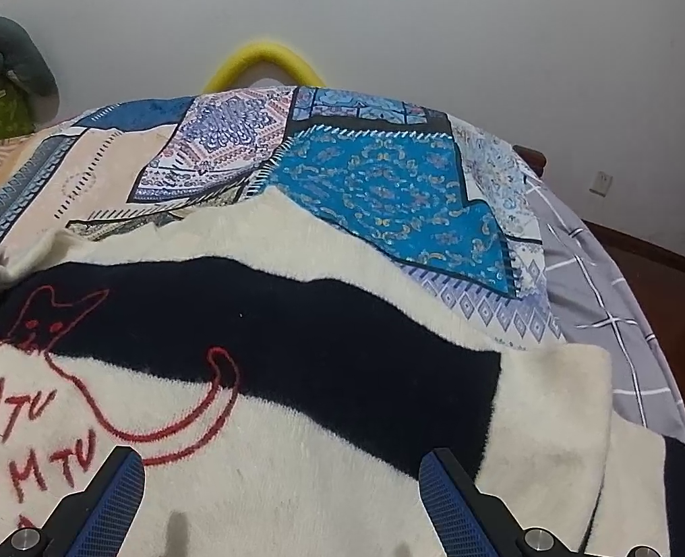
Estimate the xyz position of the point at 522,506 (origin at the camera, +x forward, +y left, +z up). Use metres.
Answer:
(0.168, -0.093, -0.105)

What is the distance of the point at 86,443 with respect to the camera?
5.29 inches

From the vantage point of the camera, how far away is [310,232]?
285 millimetres

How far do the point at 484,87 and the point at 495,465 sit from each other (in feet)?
4.449

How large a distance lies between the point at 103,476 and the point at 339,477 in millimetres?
104

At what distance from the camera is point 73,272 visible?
0.229 m

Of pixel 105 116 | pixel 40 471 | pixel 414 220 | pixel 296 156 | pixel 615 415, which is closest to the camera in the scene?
pixel 40 471

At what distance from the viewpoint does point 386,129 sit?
1.759 feet

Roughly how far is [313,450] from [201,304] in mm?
94

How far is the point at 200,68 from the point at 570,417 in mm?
1457

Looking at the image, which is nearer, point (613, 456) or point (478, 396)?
point (478, 396)

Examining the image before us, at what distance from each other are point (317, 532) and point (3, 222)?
555 mm

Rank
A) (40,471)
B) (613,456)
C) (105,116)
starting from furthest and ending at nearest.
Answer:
(105,116) > (613,456) > (40,471)

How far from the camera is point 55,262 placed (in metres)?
0.265

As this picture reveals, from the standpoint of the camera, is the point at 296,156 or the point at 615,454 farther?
the point at 296,156

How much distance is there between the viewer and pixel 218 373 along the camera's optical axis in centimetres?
17.1

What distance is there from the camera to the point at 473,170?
489 mm

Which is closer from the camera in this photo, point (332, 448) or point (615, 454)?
point (332, 448)

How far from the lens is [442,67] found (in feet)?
3.990

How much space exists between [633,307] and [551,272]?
11.4cm

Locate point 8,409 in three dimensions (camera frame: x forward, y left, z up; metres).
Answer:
(0.134, 0.148, -0.053)

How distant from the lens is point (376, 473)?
6.81 inches

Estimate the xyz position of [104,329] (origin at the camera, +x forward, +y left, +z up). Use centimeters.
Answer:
(17.9, 11.6, -2.2)
